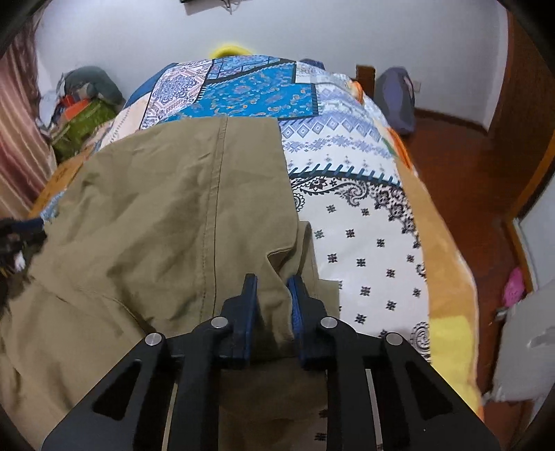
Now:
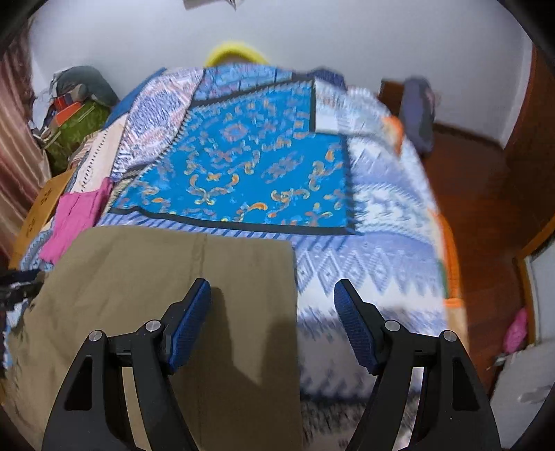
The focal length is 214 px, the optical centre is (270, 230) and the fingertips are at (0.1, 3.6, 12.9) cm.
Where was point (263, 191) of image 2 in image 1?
[263, 108]
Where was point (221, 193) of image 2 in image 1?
[236, 112]
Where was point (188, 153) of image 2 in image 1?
[211, 100]
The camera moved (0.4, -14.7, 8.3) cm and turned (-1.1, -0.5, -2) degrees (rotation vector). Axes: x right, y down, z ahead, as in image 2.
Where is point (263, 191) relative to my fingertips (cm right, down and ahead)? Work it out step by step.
Match in image 1: (263, 108)
Lens distortion: too large to triangulate
Depth by eye: about 18.7 cm
Right of the camera = (x - centre x) * depth / focal length = (263 - 270) * 18.7 / 214 = -0.6 cm
Down from the camera = (y - centre y) * depth / focal length = (191 - 230) * 18.7 / 214 = -3.4 cm
Offset = (right, down, depth) - fingertips = (-0.6, -3.4, 18.7) - (0.1, 3.6, 12.9) = (-0.7, -7.0, 5.8) cm
Between the fingers? no
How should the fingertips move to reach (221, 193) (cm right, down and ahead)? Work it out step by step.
Match in image 1: (236, 112)
Lens distortion: too large to triangulate
Depth by eye: about 19.4 cm
Right of the camera: about -4.6 cm
Down from the camera: about -3.5 cm
Offset = (right, down, depth) - fingertips = (-4.6, -3.5, 19.4) - (0.1, 3.6, 12.9) = (-4.7, -7.1, 6.5) cm
Between the fingers? no
